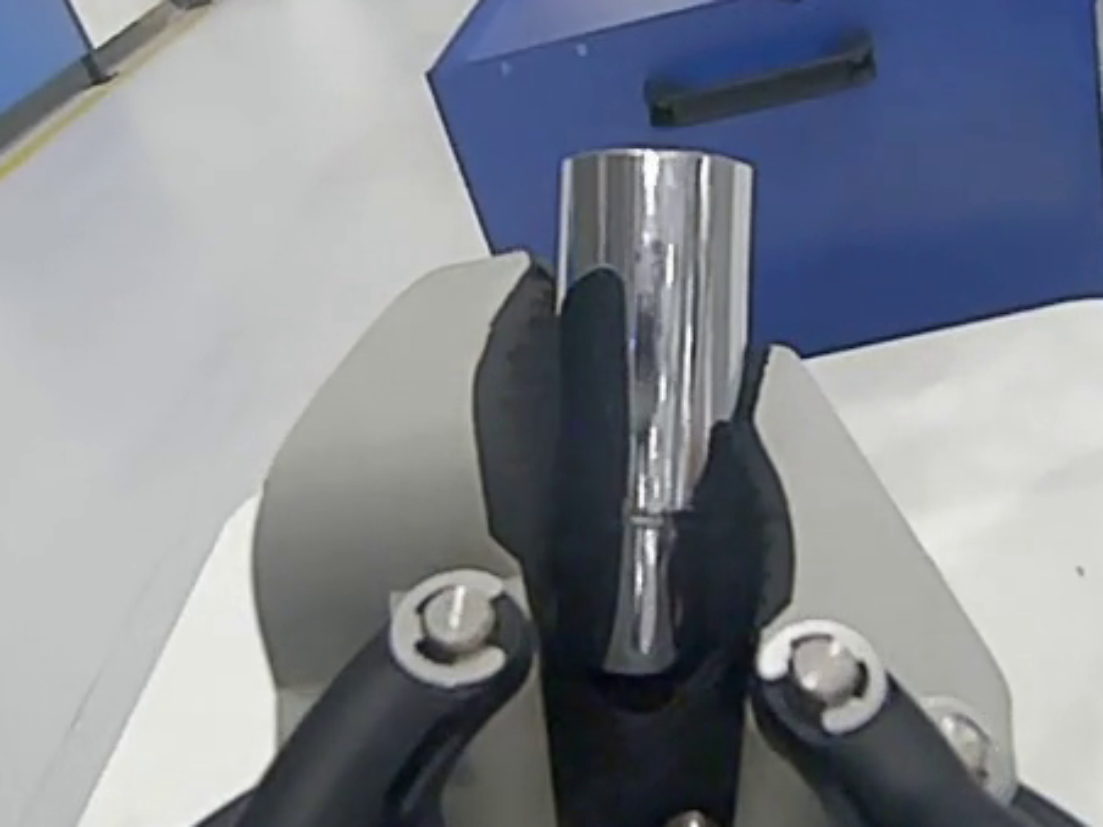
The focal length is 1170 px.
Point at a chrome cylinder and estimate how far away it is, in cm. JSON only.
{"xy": [650, 367], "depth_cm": 11.1}
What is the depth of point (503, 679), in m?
0.08
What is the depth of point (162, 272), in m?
2.95
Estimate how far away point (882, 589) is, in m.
0.10
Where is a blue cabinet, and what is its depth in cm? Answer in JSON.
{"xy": [921, 96], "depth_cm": 71.5}
